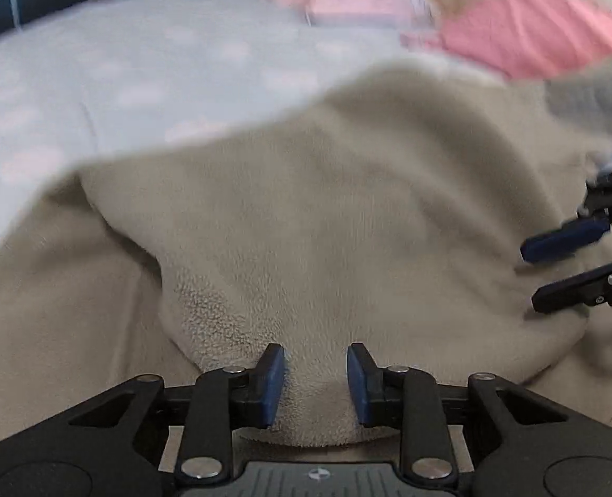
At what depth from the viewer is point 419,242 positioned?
19.7 centimetres

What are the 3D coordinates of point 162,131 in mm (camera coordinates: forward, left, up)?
(373, 149, 121)

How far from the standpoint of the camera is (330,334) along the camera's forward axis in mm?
155

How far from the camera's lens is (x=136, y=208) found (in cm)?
16.6

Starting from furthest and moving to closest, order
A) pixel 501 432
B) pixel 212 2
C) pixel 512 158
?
pixel 212 2, pixel 512 158, pixel 501 432

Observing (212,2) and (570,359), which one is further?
(212,2)

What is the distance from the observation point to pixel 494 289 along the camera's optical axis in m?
0.190

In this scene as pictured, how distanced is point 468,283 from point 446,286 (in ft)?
0.047

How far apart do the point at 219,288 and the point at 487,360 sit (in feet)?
0.391

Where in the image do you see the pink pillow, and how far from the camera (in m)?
(568, 36), 0.533 m

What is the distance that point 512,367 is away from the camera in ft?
0.498

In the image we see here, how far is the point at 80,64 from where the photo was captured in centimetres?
53.8

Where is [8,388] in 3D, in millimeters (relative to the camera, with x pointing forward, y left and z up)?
(138, 144, -66)

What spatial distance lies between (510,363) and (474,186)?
129 millimetres

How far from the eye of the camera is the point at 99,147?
0.350 m

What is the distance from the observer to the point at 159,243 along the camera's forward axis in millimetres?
155

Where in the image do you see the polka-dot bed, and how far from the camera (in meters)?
(106, 67), 0.516 meters

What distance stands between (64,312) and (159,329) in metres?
0.055

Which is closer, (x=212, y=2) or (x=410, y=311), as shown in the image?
(x=410, y=311)
